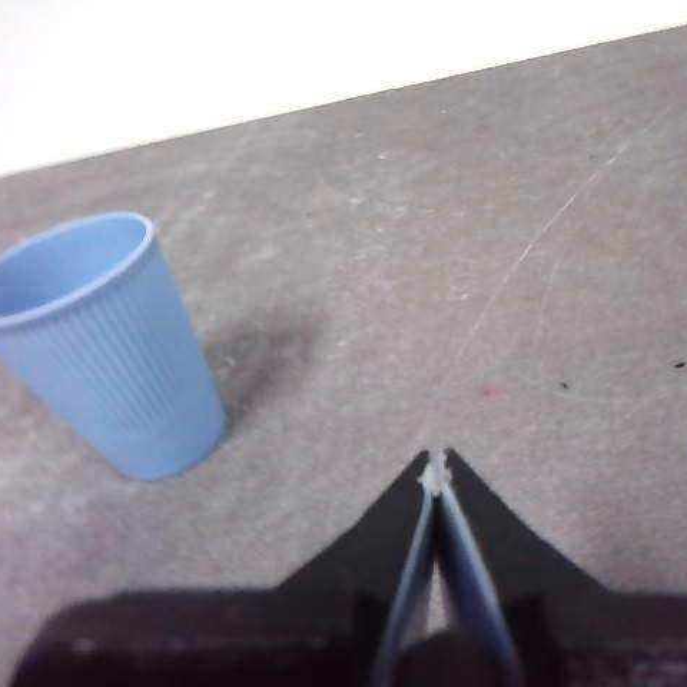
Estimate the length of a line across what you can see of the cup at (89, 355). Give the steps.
Real span ~ 12.0 cm
Edges: (42, 232), (137, 478)
Span in the image = sqrt((137 - 42)**2 + (478 - 232)**2) = 264 px
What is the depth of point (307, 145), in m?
0.623
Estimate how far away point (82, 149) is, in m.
0.754
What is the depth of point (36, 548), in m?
0.292
